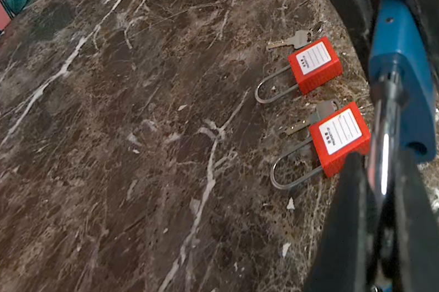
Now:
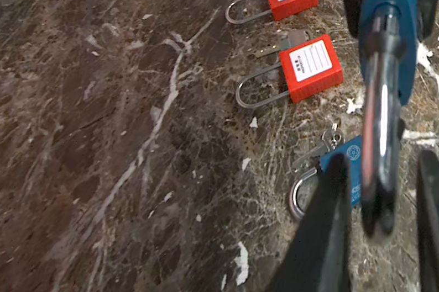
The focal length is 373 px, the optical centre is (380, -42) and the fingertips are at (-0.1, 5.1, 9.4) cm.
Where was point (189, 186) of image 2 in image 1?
[231, 280]
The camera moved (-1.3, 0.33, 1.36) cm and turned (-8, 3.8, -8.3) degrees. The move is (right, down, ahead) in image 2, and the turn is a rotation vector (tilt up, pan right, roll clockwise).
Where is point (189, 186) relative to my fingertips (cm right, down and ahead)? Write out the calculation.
In image 1: (231, 280)
Lens distortion: small, but non-square pixels can throw off triangulation
Depth by eye ≈ 27.1 cm
Right of the camera ≈ -13.9 cm
Down from the camera ≈ 15.6 cm
Offset = (right, down, depth) − fingertips = (-13.9, 15.6, 27.1) − (-0.1, 5.1, 9.4) = (-13.8, 10.5, 17.7) cm
Is that point where the fingertips would close? no
